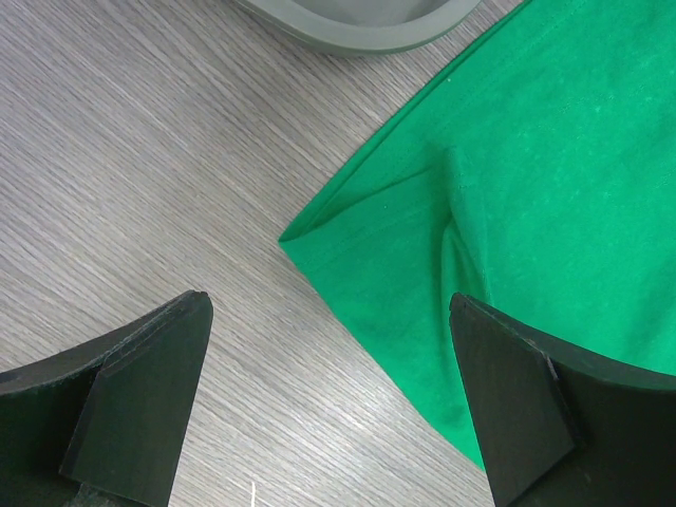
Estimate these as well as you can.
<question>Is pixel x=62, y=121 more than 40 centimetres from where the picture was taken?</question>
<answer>no</answer>
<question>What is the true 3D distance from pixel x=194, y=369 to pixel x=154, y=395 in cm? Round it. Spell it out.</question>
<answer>three centimetres</answer>
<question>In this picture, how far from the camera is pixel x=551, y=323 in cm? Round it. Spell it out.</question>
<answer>twenty-five centimetres</answer>
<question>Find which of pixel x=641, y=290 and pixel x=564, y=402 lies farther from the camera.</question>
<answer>pixel x=641, y=290</answer>
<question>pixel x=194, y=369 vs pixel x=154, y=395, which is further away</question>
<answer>pixel x=194, y=369</answer>
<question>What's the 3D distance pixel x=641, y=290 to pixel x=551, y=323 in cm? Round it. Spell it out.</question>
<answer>six centimetres</answer>
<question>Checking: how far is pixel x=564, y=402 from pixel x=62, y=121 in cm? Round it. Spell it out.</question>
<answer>twenty-three centimetres</answer>
